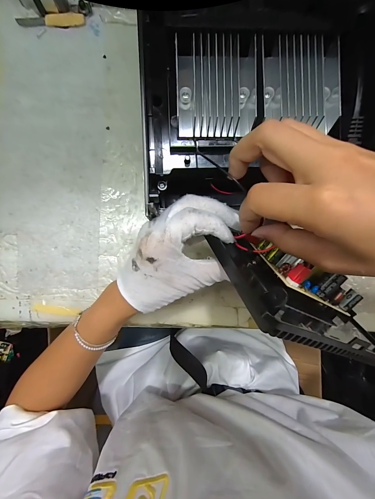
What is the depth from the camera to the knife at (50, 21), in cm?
30.1
